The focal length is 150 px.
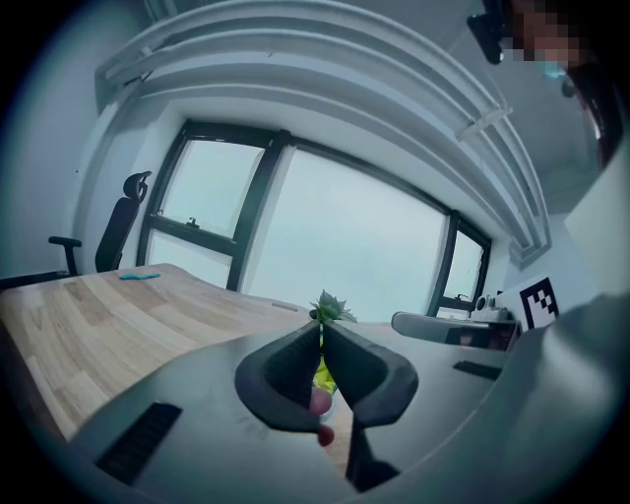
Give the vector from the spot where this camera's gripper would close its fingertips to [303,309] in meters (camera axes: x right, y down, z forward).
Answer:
(-0.076, 0.234, 0.571)

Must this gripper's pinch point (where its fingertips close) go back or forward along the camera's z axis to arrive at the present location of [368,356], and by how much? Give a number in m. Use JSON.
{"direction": "back", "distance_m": 0.051}

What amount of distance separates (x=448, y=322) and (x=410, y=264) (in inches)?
48.35

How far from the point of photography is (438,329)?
0.104 metres

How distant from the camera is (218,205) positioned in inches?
36.15

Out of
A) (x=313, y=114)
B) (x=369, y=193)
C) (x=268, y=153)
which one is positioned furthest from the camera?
(x=369, y=193)

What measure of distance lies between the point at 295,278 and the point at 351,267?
41.2cm

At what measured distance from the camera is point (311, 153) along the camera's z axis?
101.0 cm

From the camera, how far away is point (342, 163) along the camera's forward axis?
3.422 ft

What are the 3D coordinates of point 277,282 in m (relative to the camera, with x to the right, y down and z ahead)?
(-0.285, 0.226, 1.004)

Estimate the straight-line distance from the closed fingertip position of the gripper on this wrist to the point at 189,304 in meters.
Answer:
0.528

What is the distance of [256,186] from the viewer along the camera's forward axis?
34.62 inches

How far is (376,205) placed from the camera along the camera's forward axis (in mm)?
1082

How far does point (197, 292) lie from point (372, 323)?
837 mm

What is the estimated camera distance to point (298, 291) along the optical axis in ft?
3.356

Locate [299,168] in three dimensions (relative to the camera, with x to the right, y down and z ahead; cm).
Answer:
(-13.3, -59.4, 100.5)

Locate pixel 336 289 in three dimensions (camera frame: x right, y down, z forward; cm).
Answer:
(13.3, 29.3, 105.6)

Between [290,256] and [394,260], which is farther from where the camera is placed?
[394,260]

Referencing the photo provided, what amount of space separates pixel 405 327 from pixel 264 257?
0.976 m

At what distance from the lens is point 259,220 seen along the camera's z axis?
0.948 metres

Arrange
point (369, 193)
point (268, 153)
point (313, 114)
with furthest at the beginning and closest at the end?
point (369, 193) > point (268, 153) > point (313, 114)

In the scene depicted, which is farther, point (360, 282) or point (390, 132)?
point (360, 282)

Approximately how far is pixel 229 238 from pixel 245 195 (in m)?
0.317

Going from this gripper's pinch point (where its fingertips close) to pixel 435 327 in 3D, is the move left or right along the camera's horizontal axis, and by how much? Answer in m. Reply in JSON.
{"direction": "right", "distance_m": 0.101}

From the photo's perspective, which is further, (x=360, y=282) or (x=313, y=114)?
(x=360, y=282)

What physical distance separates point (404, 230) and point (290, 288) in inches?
39.41

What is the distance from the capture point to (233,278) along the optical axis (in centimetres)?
86.9
